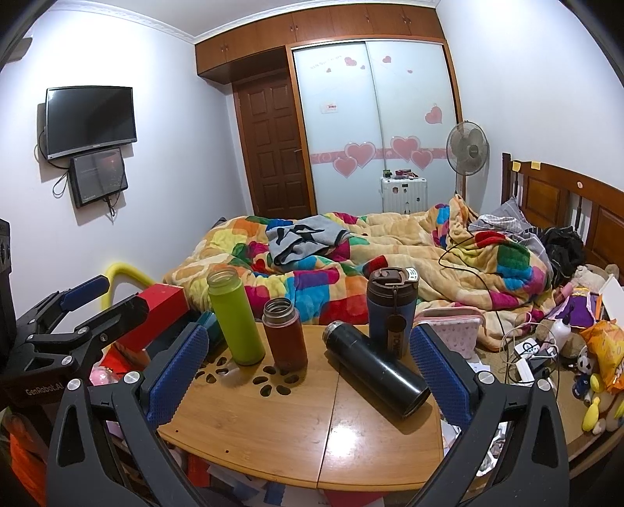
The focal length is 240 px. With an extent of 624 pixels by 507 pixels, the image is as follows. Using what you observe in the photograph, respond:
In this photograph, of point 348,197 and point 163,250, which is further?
point 348,197

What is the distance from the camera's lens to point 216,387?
36.7 cm

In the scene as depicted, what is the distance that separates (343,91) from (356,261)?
5.902 ft

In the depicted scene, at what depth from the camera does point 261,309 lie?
2.313 feet

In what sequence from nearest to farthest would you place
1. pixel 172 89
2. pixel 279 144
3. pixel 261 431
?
pixel 261 431, pixel 172 89, pixel 279 144

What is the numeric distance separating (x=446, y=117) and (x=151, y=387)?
8.252 ft

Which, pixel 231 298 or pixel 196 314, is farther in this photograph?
pixel 196 314

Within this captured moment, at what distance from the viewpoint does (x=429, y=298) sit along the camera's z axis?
0.661 m

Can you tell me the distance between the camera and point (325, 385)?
35.5 centimetres

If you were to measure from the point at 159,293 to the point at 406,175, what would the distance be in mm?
1801

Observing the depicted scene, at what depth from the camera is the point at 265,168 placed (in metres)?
2.833

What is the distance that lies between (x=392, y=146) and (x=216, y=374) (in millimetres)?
2217

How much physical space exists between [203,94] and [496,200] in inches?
116.68

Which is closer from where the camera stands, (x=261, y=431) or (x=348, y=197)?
(x=261, y=431)

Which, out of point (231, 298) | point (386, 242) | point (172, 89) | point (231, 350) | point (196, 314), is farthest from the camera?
point (172, 89)

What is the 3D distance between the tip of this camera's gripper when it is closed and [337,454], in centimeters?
24.9

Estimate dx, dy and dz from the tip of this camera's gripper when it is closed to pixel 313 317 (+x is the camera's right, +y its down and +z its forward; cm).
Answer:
(1.8, 13.1, 55.0)

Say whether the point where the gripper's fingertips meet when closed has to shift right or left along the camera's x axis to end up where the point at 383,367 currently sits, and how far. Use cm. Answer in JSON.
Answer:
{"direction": "right", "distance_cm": 10.9}

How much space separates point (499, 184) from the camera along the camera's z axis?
1.283 metres

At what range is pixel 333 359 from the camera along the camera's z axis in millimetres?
408

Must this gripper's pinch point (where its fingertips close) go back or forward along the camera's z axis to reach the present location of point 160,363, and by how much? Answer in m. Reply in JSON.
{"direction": "back", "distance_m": 0.052}

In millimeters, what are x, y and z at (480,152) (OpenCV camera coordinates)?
(1300, -798, 1325)

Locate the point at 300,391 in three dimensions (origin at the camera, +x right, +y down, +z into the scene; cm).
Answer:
(-1.1, 21.5, 35.1)

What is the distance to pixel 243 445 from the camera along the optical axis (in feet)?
0.848

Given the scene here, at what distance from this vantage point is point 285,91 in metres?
2.351

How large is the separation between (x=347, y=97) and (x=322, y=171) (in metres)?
0.773

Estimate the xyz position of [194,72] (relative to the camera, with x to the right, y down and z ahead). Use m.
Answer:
(-1.194, -1.991, 1.776)
